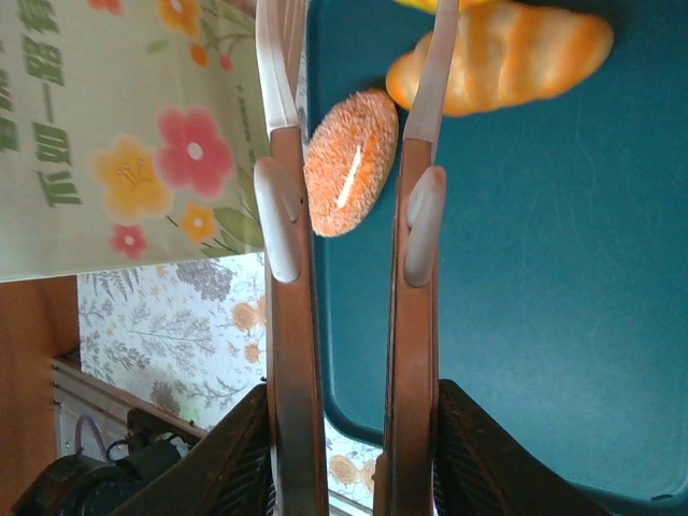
Jaw opening for the roll at 349,161? Give it in centimeters. Number only.

6.0

What depth does the camera see the roll at 349,161 at? Give it in centimeters. Number only.

28.4

What length does the roll at 349,161 have? Give it in centimeters. Number only.

11.6

